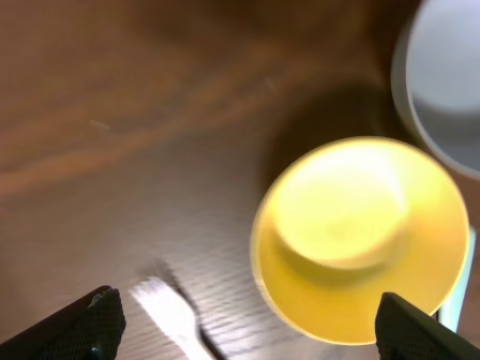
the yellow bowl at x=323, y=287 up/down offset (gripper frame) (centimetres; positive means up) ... -8.3
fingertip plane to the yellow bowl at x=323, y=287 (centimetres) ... 11.2
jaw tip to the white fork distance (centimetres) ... 16.2
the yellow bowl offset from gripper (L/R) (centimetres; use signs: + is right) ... 5.2
